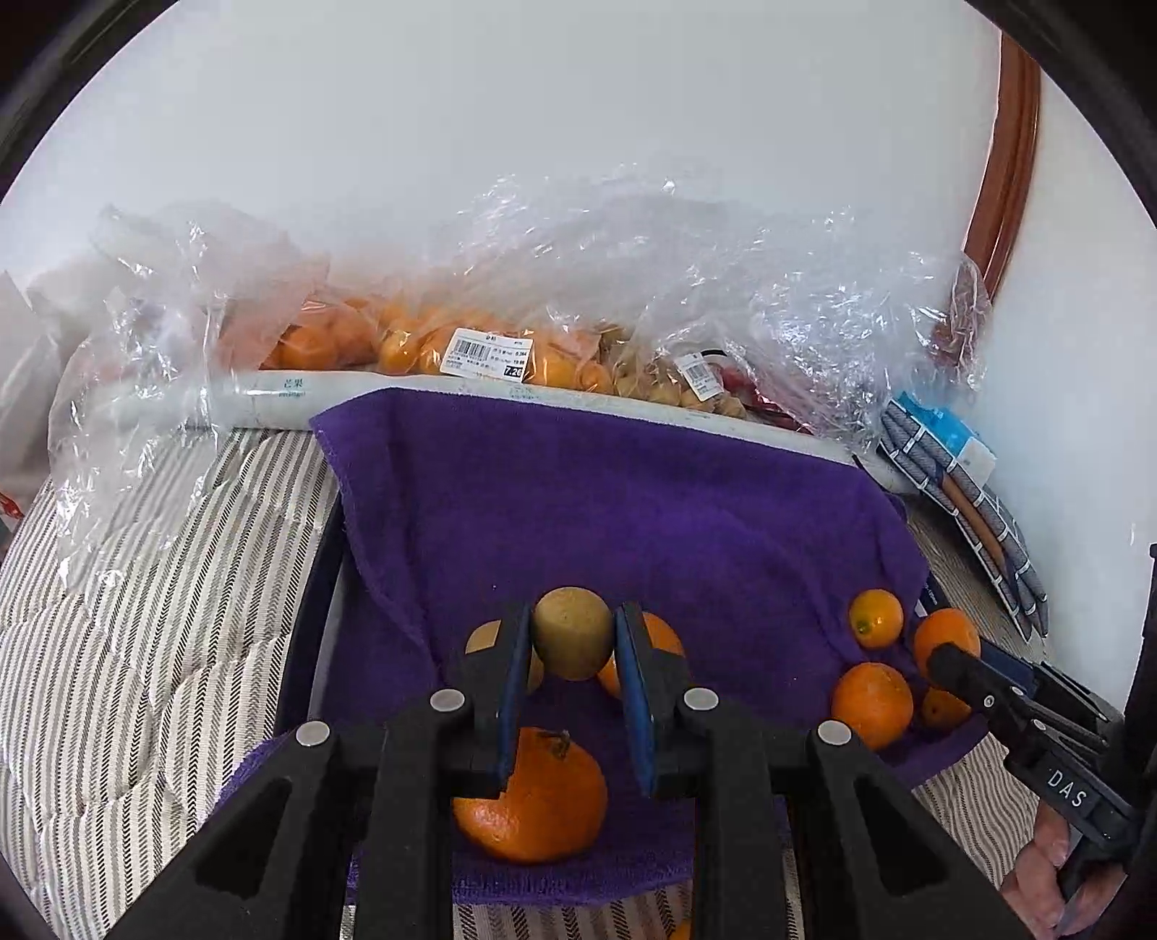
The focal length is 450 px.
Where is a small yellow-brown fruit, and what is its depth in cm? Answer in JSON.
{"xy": [573, 631], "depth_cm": 11.0}
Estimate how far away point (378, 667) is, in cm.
13.5
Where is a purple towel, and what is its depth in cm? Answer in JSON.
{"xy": [615, 507], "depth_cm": 22.8}
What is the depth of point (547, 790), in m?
0.093
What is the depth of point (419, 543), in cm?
18.0
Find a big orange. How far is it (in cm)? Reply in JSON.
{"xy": [536, 803], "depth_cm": 9.0}
